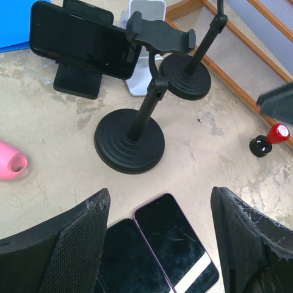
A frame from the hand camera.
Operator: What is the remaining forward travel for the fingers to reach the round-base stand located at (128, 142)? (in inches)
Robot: 7.8 in
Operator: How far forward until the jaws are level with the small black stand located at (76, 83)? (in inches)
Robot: 11.1 in
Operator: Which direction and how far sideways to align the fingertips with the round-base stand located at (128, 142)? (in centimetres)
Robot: Left by 7.1 cm
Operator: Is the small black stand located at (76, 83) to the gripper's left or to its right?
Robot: Left
